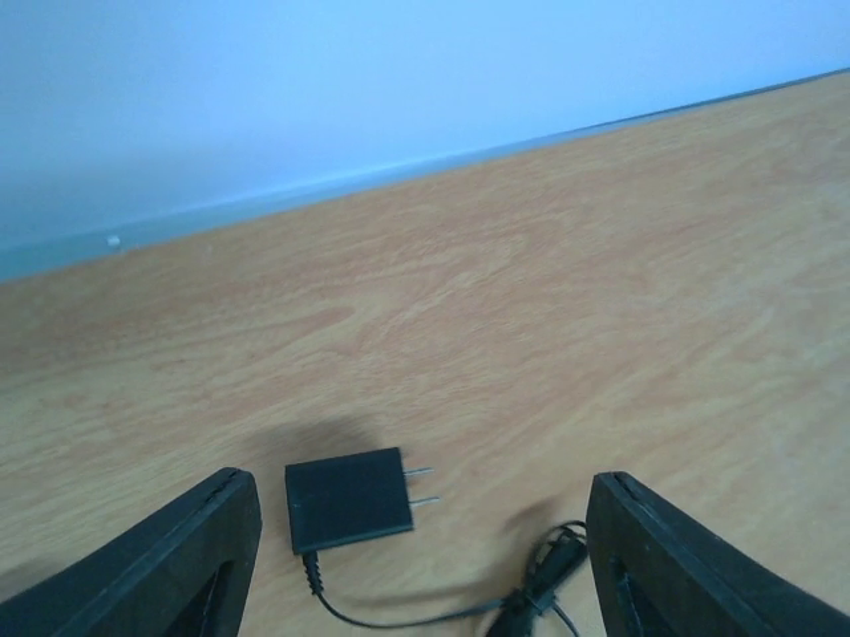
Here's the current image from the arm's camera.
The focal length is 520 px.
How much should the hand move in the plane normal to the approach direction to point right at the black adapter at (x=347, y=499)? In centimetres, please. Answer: Go 3.1 cm left and 8.6 cm down.
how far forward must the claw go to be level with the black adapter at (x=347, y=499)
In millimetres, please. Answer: The black adapter at (x=347, y=499): 83 mm.
